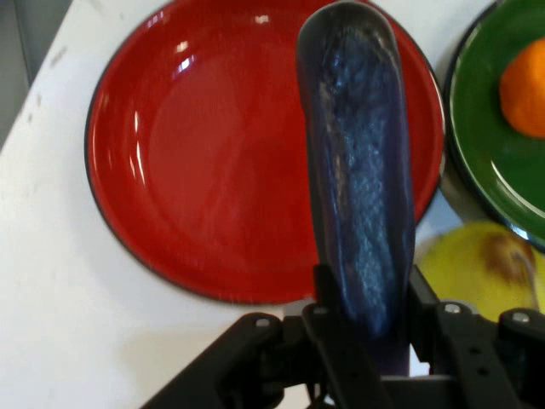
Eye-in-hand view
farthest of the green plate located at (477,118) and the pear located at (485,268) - The green plate.
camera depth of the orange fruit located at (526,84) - 33.6 centimeters.
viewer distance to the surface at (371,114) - 15.4 centimeters.
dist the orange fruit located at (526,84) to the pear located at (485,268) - 14.0 centimeters.
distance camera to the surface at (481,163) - 35.1 centimeters.
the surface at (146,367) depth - 35.2 centimeters.
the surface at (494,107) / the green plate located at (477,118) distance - 1.7 centimeters.
